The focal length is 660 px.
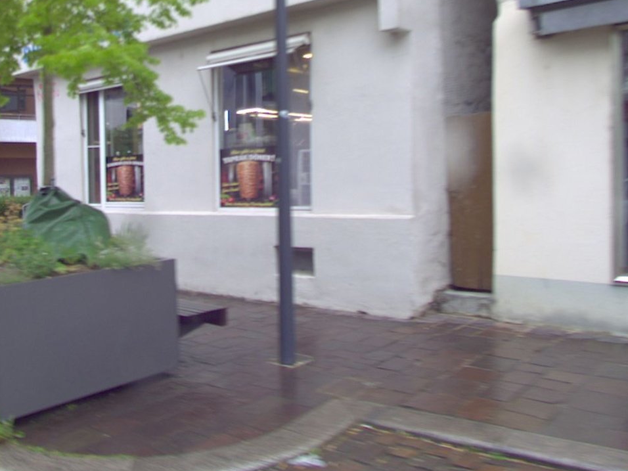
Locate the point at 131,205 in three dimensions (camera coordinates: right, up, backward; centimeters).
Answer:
(-271, 43, -946)

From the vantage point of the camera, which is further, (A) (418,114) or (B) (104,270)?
(A) (418,114)

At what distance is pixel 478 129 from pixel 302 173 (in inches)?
79.5

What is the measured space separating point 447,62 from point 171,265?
3.96 metres

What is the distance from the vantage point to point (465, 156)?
23.4 ft

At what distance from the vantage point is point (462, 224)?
287 inches

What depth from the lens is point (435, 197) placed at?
23.2 ft

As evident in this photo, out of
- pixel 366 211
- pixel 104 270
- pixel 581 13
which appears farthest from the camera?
pixel 366 211

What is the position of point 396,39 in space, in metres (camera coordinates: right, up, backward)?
(0.83, 1.98, -6.91)

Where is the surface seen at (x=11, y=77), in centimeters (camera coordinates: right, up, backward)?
(-258, 131, -524)

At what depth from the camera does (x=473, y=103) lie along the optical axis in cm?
761

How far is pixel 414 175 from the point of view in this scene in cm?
687

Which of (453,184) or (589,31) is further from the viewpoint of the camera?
(453,184)

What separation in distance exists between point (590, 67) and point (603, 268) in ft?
5.61

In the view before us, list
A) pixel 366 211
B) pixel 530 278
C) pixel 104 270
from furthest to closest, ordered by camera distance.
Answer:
pixel 366 211 > pixel 530 278 > pixel 104 270

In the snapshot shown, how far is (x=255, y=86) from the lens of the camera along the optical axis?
8.54 meters

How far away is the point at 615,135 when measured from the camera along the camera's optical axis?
19.7 ft

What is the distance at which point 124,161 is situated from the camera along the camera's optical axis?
31.2 feet

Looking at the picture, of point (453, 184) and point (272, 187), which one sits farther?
point (272, 187)

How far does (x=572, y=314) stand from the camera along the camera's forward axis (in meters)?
6.42

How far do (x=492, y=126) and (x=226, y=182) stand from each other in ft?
10.7

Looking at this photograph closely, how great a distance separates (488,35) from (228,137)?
333 centimetres

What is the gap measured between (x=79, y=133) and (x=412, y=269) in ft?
19.7
